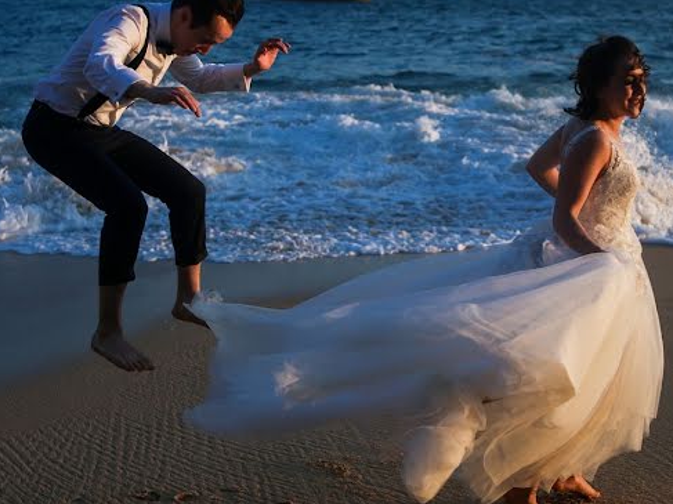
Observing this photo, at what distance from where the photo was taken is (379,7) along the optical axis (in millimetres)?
62642

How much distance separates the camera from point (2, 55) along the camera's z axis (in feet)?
97.9

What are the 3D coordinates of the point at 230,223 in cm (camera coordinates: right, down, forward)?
(-94, -26, 1019)

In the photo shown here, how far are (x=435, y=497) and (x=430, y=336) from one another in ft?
3.53

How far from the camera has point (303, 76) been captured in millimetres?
24684

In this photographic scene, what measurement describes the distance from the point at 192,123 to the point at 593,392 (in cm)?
1290

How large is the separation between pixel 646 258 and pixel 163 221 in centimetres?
418

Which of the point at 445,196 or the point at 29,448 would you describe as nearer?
the point at 29,448

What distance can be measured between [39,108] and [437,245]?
15.4 feet

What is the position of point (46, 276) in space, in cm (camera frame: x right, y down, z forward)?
(-211, 18, 843)

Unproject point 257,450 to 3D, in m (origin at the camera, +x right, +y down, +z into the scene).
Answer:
(-0.34, 0.87, 5.07)

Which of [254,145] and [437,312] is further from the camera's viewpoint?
[254,145]

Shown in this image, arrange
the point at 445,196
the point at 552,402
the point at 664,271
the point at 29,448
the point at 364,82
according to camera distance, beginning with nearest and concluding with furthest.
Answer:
the point at 552,402 < the point at 29,448 < the point at 664,271 < the point at 445,196 < the point at 364,82

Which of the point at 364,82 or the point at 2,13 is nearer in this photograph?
the point at 364,82

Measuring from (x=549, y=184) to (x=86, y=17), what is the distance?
4588 centimetres

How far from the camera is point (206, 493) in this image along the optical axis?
4637 millimetres

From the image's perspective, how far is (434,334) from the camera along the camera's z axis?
3.80 metres

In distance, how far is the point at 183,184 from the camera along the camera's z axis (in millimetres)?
5284

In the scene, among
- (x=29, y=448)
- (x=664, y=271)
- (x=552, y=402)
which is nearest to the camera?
(x=552, y=402)

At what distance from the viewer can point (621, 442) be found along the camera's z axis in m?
4.14

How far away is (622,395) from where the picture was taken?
407 cm

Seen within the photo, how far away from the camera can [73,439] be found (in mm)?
5245

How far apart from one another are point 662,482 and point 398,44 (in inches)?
1210
